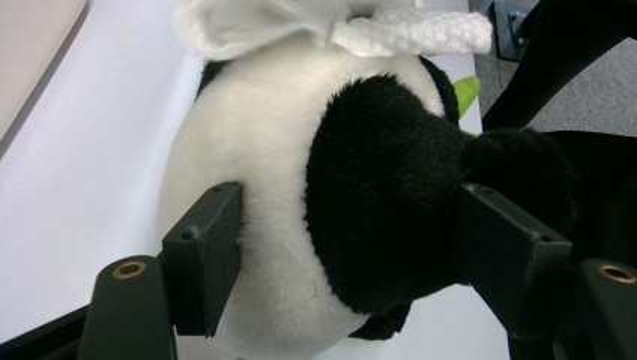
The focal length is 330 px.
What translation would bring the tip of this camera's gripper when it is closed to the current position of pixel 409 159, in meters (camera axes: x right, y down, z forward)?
(0.016, -0.013, -0.021)

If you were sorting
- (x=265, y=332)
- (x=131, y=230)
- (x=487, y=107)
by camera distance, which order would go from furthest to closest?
(x=487, y=107), (x=131, y=230), (x=265, y=332)

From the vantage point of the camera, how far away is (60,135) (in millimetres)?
219

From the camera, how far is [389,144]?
0.310ft

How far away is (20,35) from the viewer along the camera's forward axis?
202 millimetres

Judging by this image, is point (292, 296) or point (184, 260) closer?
point (184, 260)

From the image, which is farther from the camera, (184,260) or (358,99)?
(358,99)

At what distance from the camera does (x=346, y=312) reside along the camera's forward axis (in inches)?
4.95

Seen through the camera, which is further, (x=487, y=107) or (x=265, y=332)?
(x=487, y=107)

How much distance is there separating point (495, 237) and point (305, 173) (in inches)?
2.13

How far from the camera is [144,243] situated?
0.20 meters

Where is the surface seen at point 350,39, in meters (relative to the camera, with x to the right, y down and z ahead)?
(0.013, -0.056, 0.130)

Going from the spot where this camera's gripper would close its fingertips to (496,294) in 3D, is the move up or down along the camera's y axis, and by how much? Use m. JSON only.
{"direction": "down", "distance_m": 0.019}

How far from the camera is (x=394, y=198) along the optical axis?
0.09 meters

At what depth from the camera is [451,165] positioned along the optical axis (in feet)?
0.31

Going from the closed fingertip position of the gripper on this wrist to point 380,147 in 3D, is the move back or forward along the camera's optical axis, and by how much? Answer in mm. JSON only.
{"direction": "back", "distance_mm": 18}

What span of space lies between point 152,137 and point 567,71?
1.510 ft

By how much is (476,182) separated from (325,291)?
6.7cm

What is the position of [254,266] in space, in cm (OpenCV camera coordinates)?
(-2.1, 2.8, 10.7)

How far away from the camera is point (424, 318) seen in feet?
0.67

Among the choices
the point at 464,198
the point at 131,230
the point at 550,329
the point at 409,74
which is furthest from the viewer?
the point at 131,230

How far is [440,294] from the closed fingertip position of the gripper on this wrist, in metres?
0.14

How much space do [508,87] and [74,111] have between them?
50.6 centimetres

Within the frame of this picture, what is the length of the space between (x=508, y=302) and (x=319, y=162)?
60 mm

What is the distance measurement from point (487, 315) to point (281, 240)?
175mm

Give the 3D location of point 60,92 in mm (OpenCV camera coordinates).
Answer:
(-184, -63, 230)

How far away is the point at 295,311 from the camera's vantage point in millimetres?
109
